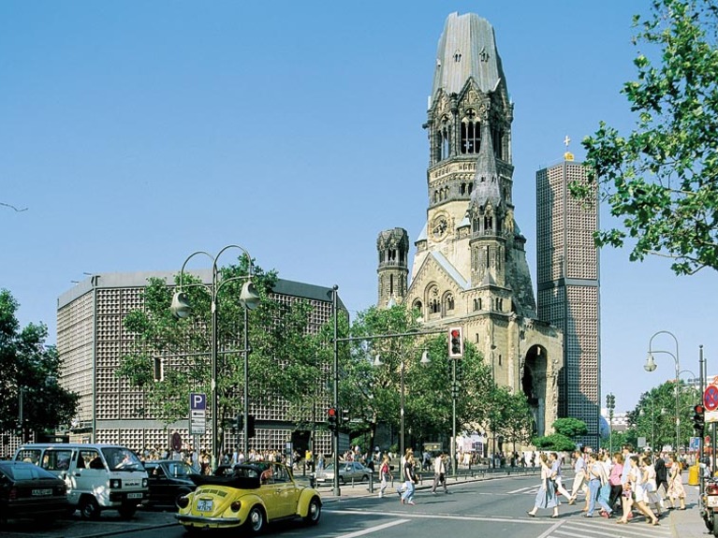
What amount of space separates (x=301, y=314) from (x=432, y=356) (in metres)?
21.5

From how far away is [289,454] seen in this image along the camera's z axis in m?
57.3

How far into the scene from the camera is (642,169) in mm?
17161

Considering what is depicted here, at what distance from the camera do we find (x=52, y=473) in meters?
23.1

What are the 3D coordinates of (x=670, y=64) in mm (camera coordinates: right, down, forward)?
(5474, -3600, 16533)

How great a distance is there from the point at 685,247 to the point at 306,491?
10679mm

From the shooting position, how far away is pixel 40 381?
63214 millimetres

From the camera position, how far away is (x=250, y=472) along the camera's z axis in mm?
20841

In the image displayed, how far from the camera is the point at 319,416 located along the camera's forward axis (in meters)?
73.5

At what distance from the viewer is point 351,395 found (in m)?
65.8

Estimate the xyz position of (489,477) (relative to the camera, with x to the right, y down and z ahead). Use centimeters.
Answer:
(876, 1406, 6353)

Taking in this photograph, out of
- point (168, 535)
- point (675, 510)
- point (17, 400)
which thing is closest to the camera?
point (168, 535)

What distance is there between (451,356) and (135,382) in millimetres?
22236

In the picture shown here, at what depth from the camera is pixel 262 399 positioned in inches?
2210

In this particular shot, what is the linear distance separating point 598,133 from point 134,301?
5884 centimetres

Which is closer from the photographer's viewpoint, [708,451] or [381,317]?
[708,451]

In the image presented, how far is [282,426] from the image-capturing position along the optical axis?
7457cm

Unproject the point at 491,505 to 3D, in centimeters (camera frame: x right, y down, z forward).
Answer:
(427, 760, 3028)

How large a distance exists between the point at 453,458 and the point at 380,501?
82.0 feet

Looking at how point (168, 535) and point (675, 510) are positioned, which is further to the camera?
point (675, 510)

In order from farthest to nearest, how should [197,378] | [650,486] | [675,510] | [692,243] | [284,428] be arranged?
[284,428] > [197,378] > [675,510] > [650,486] > [692,243]

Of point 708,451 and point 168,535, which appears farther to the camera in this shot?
point 708,451

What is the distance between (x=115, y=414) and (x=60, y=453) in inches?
1848
